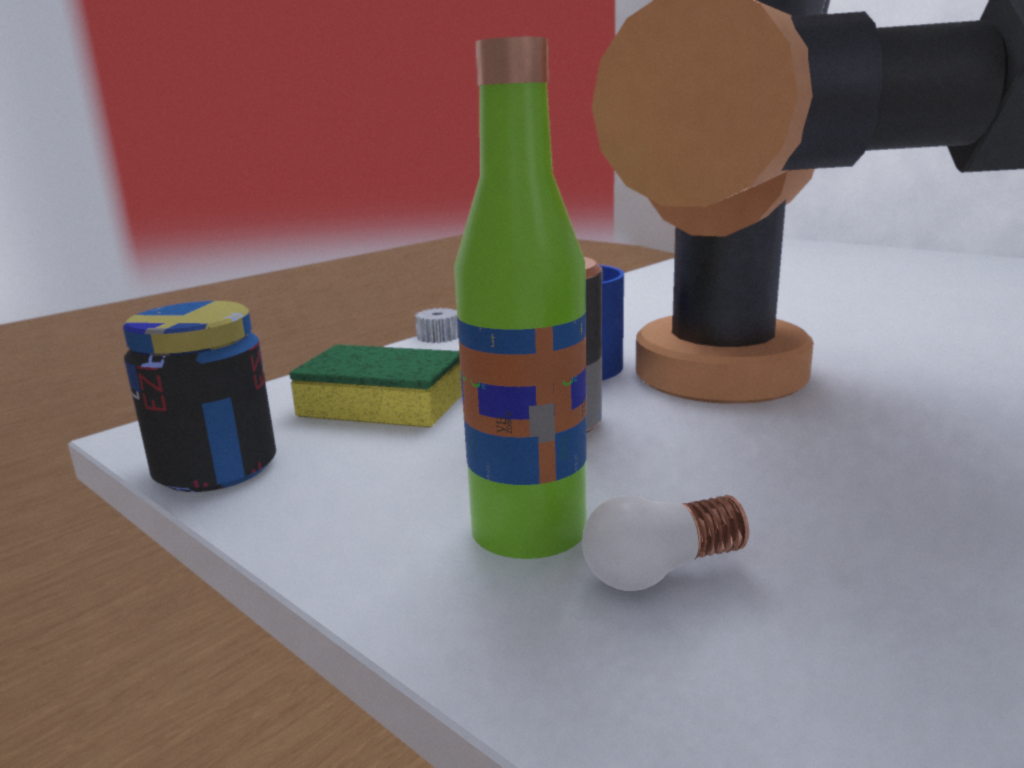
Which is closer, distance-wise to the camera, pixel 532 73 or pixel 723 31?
pixel 532 73

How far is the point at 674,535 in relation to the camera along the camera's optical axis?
0.33 meters

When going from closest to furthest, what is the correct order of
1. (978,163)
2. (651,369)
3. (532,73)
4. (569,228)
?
(532,73), (569,228), (978,163), (651,369)

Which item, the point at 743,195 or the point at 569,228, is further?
the point at 743,195

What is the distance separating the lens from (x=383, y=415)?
20.68 inches

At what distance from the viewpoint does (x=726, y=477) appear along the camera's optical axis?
1.426 ft

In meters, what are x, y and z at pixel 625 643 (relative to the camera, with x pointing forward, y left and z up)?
(0.304, -0.046, -0.105)

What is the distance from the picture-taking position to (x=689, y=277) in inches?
21.68

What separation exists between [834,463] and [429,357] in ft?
0.93

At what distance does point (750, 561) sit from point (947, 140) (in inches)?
9.62

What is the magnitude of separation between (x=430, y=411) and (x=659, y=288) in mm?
454

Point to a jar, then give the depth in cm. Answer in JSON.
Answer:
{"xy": [199, 394], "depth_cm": 41.9}

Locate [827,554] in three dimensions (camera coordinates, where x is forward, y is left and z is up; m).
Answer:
(0.358, -0.150, -0.081)

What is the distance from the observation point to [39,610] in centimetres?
168.0

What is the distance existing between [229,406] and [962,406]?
1.573ft

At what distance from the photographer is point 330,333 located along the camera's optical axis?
3.73 metres

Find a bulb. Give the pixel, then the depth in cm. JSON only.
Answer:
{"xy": [658, 537], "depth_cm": 31.9}

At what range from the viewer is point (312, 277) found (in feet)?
16.58

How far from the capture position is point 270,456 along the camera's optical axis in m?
0.47
